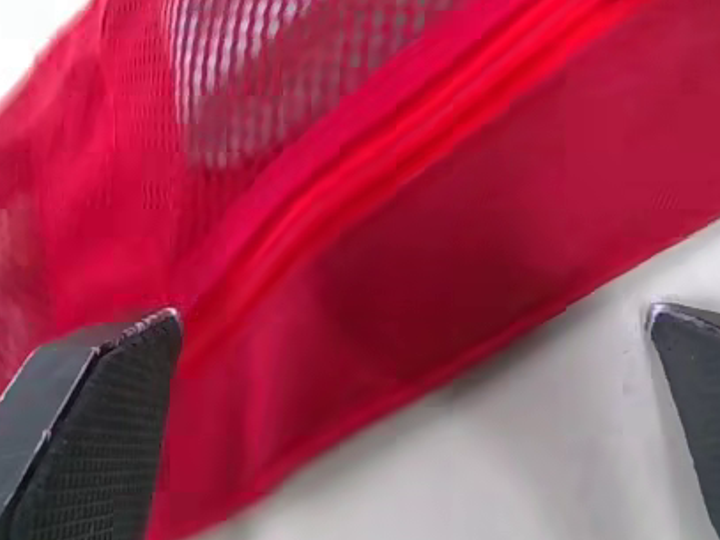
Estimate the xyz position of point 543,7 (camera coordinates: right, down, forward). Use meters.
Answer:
(0.026, -0.037, 0.098)

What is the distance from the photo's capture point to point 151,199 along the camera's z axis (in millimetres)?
164

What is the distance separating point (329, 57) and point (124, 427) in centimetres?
8.0

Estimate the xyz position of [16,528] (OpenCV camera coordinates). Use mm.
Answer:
(-28, 21, 55)

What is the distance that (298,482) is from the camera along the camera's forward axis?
13.0 cm

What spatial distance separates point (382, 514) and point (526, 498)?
0.026 m

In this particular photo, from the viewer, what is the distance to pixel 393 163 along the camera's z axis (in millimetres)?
108

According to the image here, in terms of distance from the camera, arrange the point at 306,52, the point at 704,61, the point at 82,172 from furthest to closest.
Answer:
the point at 82,172 → the point at 306,52 → the point at 704,61

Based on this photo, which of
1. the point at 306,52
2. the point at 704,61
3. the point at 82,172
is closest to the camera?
the point at 704,61

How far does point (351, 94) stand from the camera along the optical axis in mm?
115

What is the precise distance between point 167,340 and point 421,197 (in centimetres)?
4.4

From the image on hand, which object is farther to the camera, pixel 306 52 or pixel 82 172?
pixel 82 172

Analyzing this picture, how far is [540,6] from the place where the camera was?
0.098 m

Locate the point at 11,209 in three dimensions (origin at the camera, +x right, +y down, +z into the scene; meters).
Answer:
(-0.107, -0.019, 0.209)

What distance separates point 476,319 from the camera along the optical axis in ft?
0.367

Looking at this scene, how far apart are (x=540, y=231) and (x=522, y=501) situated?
42 mm

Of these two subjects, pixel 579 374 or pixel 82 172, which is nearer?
pixel 579 374

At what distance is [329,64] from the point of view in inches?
5.05

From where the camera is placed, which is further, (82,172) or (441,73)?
(82,172)

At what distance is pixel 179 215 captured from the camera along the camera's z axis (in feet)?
0.505

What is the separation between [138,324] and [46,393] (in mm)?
20

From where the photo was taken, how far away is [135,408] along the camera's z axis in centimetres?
8.0
